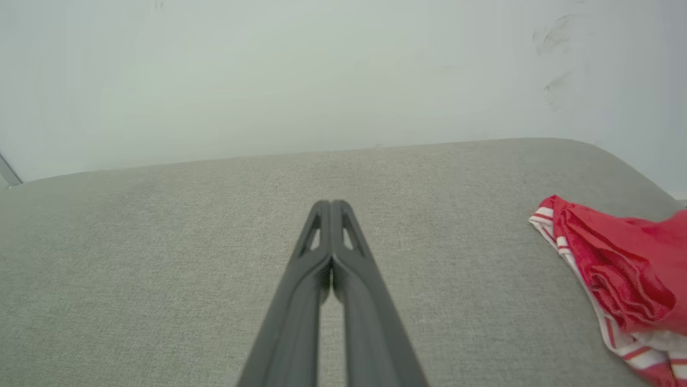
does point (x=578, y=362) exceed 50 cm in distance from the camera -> no
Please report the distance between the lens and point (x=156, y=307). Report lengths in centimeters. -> 27.1 cm, roughly.
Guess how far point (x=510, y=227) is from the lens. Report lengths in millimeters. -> 317 mm, roughly.
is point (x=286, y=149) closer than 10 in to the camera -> no
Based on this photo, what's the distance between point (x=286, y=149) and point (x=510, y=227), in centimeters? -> 53.3 cm or so.
